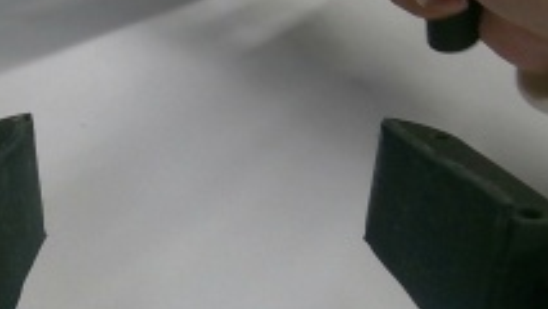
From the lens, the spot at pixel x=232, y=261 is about 202mm away.
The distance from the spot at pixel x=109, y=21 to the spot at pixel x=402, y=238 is 180mm.
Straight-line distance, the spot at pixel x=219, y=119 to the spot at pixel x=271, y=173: 32mm.
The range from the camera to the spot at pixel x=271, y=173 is 237mm.
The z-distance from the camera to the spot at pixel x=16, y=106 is 189mm.
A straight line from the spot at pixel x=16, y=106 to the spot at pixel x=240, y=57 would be 115mm long.
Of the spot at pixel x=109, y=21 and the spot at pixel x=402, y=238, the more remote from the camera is the spot at pixel x=109, y=21.
